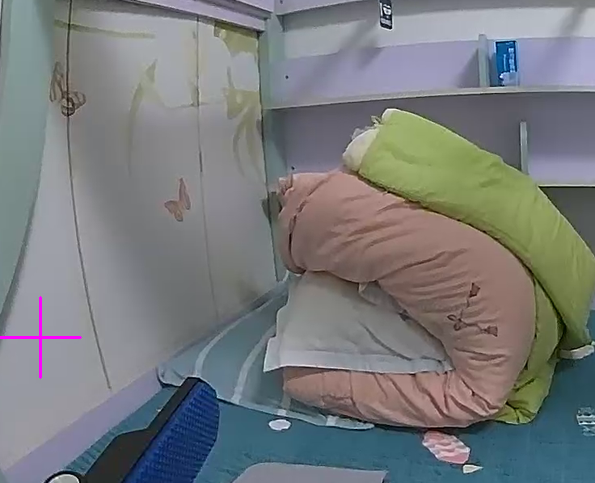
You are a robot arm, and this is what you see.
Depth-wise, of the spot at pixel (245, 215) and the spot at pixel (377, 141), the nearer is the spot at pixel (377, 141).
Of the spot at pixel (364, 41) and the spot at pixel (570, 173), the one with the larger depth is the spot at pixel (364, 41).
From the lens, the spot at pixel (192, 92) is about 116.9 cm away.
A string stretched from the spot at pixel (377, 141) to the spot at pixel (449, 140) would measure 16.3 cm.
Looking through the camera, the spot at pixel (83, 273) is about 90.0 cm away.
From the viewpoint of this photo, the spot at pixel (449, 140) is 98.4 cm away.
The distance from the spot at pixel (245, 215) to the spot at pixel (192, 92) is 39.1 cm.
